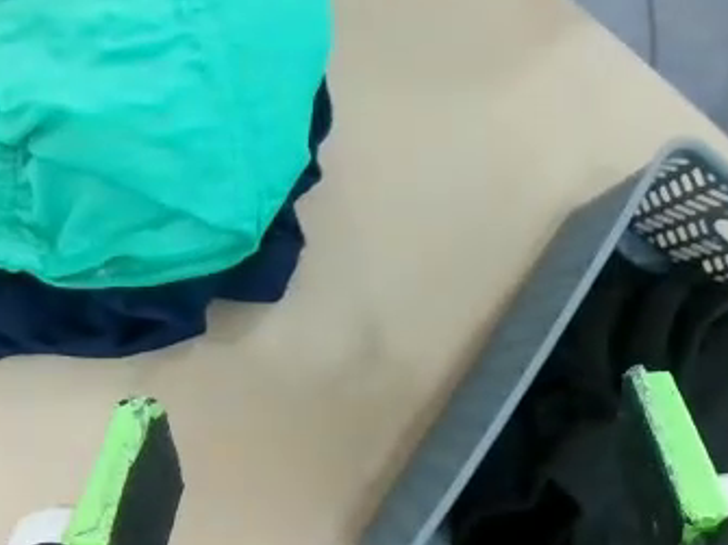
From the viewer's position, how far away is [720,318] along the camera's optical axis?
0.428 meters

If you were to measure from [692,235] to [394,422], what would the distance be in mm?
220

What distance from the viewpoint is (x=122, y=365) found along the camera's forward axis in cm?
45.2

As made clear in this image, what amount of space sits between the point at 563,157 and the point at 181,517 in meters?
0.335

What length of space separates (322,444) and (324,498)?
3.3cm

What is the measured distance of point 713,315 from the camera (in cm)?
42.5

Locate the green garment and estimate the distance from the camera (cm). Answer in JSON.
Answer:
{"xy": [116, 87], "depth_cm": 33.5}

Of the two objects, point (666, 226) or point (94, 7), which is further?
point (666, 226)

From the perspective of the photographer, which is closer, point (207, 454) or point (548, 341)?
point (548, 341)

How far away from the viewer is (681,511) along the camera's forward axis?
0.097 m

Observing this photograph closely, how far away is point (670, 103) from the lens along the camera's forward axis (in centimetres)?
53.2

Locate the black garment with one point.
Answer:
(635, 446)

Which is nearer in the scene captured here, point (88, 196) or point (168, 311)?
point (88, 196)

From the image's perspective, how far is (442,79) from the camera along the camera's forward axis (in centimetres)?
50.3

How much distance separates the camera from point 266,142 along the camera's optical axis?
1.161 ft

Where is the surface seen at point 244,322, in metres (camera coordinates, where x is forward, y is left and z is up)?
(0.466, 0.071, -0.030)

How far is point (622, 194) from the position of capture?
1.324 feet

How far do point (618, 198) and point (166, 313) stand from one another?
25.3cm

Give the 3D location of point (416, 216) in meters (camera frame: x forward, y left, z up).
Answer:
(0.491, -0.032, 0.035)
